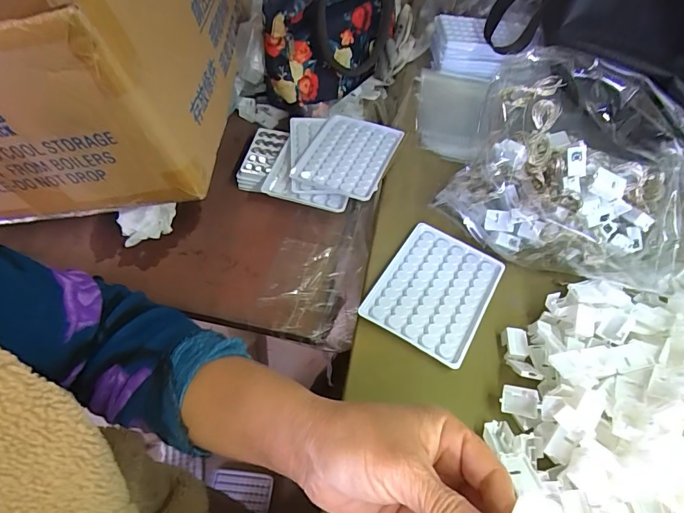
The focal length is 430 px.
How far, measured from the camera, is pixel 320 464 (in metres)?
0.23

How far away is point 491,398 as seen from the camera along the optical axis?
13.16 inches

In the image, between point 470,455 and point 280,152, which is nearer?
point 470,455

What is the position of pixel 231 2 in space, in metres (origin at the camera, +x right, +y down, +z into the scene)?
(-0.131, -0.304, 0.520)

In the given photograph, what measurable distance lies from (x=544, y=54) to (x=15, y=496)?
1.601 feet

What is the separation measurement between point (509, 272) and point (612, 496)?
197 millimetres

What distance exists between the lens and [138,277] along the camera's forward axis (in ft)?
1.40

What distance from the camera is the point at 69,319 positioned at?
297 mm

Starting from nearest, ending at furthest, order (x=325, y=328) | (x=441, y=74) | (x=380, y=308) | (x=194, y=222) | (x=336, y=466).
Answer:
(x=336, y=466) → (x=380, y=308) → (x=325, y=328) → (x=194, y=222) → (x=441, y=74)

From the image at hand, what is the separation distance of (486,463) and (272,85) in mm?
469

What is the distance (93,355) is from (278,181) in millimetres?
255

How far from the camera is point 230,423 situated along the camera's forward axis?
27.4 cm

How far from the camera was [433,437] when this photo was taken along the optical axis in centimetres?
23.9

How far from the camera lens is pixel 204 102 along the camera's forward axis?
40.8 cm

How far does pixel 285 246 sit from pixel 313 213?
0.05m

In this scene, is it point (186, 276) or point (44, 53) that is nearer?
point (44, 53)

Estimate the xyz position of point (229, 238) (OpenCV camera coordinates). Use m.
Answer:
(-0.119, -0.019, 0.463)

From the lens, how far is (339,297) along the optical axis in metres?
0.43

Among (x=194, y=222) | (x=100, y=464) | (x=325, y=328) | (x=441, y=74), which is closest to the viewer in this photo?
(x=100, y=464)

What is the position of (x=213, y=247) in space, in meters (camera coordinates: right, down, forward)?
(-0.134, -0.010, 0.456)

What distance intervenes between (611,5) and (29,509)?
66.6 centimetres

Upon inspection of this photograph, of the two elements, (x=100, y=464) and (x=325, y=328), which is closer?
(x=100, y=464)

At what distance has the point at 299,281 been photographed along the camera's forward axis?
436 mm
